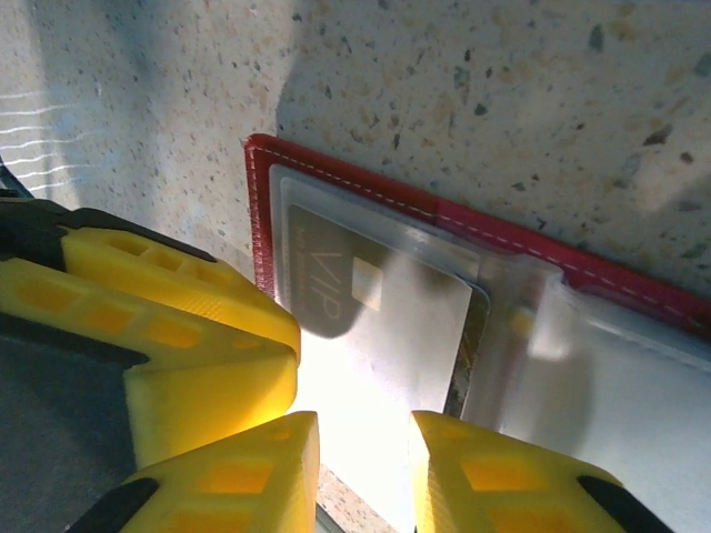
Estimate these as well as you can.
**Question:** Is the camera more than 0.042 m away from the pale card at 378,322?
**Answer:** yes

**Question:** How much deeper does the surface at 8,154 sit in the image than the surface at 559,232 in metres?
**Answer:** 0.336 m

**Question:** Please report the distance between the lens and the surface at 287,150. [metres]
**Answer:** 0.109 m

